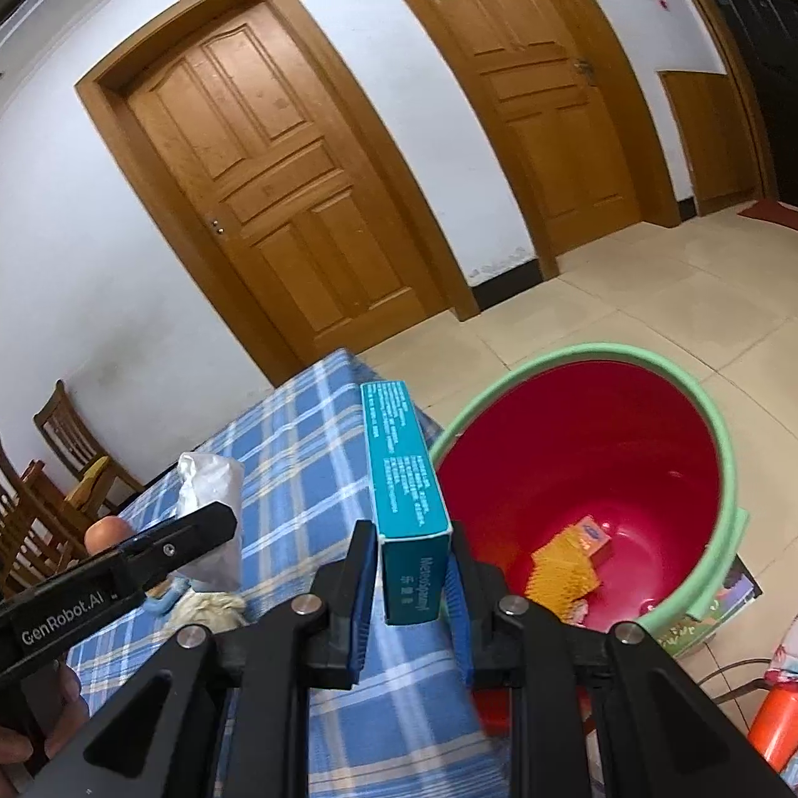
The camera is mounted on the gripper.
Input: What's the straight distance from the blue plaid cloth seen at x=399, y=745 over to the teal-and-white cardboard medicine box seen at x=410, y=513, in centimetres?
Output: Best guess: 13.5 cm.
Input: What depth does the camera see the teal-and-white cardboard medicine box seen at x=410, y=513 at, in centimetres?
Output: I'd say 10.2 cm.
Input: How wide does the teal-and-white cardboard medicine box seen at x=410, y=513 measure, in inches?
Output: I'd say 0.8 in.
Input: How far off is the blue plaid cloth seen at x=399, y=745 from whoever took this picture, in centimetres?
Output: Approximately 14.2 cm.
